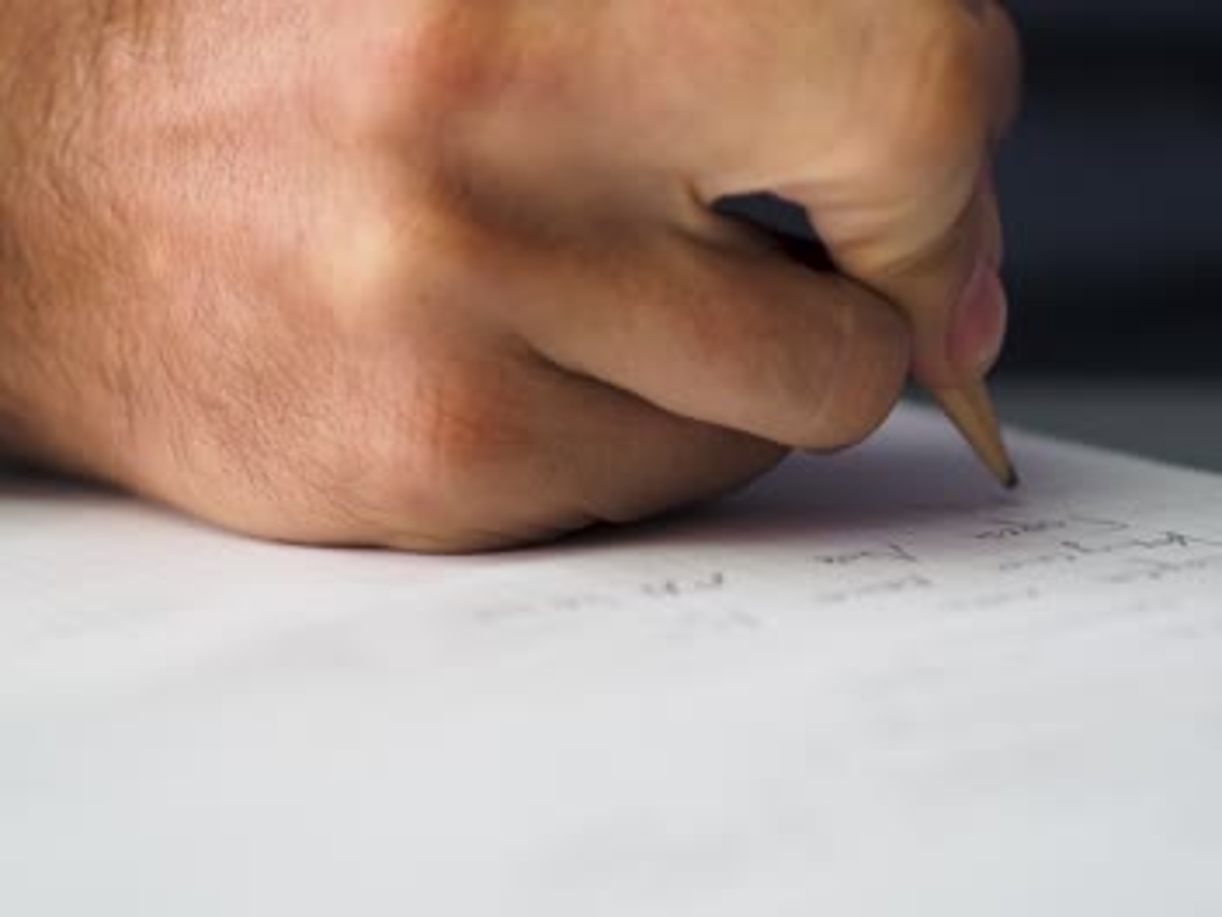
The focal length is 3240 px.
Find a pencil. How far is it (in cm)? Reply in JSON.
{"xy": [980, 428], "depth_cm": 40.0}
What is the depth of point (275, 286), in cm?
36.6
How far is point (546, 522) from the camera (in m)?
0.37
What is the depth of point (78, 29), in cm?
39.6
